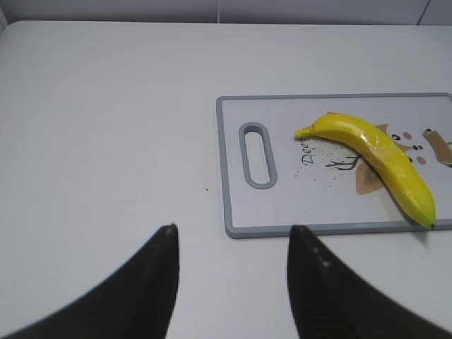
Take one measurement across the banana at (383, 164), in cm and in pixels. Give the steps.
Physical size ≈ 16.6 cm
Endpoints: (318, 120), (434, 200)
Size in the image = √((434 − 318)² + (200 − 120)²) = 141 px
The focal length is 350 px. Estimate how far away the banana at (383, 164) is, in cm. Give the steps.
Distance = focal length × physical size / size in the image = 350 × 16.6 / 141 = 41.2 cm
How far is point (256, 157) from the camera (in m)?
0.455
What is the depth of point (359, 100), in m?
0.532
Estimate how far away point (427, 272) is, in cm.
36.2
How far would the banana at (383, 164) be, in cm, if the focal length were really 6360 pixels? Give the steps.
Distance = focal length × physical size / size in the image = 6360 × 16.6 / 141 = 748.8 cm
